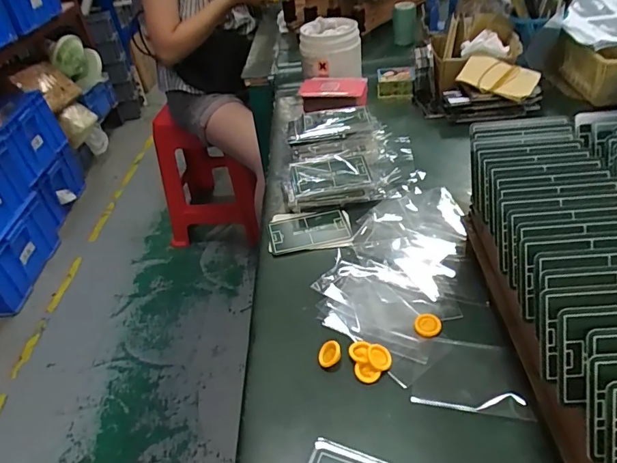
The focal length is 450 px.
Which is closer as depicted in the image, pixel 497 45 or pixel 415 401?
pixel 415 401

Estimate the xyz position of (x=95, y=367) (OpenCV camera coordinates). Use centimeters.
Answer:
(-60.8, 38.7, 127.5)

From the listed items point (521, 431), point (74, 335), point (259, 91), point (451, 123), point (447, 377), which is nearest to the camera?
point (521, 431)

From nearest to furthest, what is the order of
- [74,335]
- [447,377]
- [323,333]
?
1. [447,377]
2. [323,333]
3. [74,335]

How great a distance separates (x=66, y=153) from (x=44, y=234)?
0.46 m

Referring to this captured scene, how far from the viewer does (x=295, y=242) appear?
0.46m

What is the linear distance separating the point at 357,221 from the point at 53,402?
1132 mm

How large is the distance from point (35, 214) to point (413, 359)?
1775 mm

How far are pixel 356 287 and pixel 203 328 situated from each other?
1060 millimetres

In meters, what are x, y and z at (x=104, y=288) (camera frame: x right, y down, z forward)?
(-0.716, 0.200, 1.562)

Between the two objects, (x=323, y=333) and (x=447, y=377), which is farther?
(x=323, y=333)

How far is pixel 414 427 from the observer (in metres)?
0.30

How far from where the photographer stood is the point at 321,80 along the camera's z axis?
673mm

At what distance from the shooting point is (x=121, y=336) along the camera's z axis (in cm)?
136.9

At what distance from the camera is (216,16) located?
3.893 ft

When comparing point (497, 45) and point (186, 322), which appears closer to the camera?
point (497, 45)

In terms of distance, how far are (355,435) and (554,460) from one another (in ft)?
0.40

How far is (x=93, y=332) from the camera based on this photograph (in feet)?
4.57

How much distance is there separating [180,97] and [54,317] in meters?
0.85

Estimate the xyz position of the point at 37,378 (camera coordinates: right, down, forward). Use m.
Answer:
(-0.766, 0.416, 1.262)

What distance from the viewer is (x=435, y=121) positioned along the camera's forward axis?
63.0 cm

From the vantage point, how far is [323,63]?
2.247ft

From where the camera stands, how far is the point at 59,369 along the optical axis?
1285 mm
